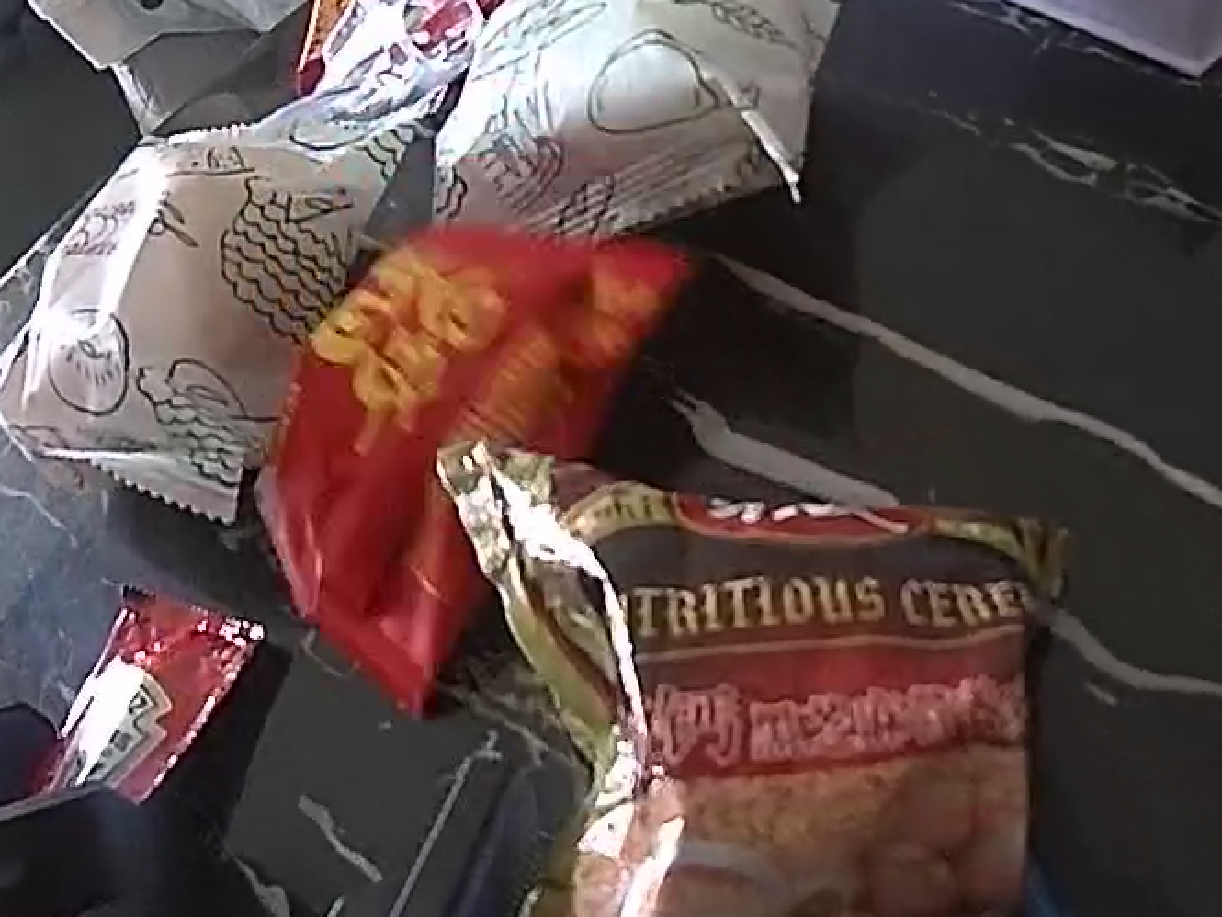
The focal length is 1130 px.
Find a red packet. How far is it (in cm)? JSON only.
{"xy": [480, 337], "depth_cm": 16.8}
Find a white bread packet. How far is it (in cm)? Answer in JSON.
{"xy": [644, 79], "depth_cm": 16.5}
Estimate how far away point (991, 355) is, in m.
0.179
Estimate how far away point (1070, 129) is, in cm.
20.4
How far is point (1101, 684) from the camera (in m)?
0.145
